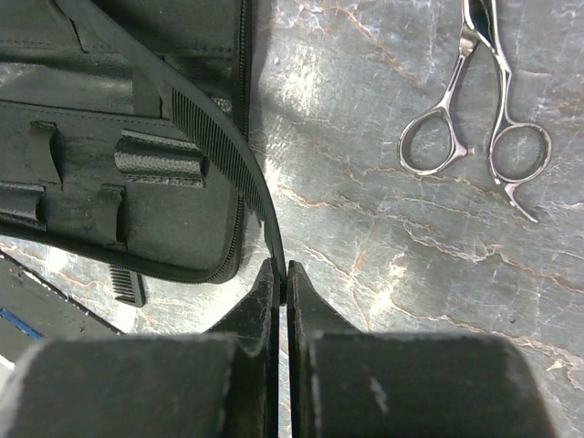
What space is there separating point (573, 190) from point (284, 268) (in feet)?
0.403

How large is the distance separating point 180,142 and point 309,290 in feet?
0.405

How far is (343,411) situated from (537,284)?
169mm

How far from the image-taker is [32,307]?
30.6 centimetres

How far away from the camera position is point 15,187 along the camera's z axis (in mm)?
241

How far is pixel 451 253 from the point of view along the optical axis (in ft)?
0.557

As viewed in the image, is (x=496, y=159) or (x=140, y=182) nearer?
(x=496, y=159)

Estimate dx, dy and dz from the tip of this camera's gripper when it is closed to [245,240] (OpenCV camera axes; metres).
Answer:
(-0.024, -0.009, 0.060)

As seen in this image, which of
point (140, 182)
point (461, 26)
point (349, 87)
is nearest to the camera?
point (461, 26)

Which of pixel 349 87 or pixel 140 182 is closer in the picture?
pixel 349 87

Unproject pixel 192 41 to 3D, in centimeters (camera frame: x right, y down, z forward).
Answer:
(-4.9, -8.9, 17.6)

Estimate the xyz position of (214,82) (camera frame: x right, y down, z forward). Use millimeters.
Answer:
(-38, -68, 177)

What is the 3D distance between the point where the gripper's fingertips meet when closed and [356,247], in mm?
52

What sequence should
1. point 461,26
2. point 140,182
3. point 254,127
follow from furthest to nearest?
point 140,182, point 254,127, point 461,26

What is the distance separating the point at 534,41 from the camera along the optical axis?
13.5 centimetres

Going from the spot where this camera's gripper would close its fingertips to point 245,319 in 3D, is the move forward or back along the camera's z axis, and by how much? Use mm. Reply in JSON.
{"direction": "back", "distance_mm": 62}

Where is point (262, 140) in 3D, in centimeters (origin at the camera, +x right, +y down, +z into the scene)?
(-1.5, -4.2, 18.7)

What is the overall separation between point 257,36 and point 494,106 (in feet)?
0.366

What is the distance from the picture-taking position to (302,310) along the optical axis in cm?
9.3

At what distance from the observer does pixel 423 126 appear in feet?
0.518

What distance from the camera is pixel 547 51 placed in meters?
0.135

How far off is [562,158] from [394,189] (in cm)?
6.7

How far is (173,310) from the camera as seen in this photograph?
0.248m

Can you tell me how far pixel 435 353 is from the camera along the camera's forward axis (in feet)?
0.109

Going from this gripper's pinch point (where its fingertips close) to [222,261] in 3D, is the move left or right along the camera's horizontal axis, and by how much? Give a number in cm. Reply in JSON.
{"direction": "left", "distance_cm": 3.7}

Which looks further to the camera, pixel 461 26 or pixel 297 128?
pixel 297 128
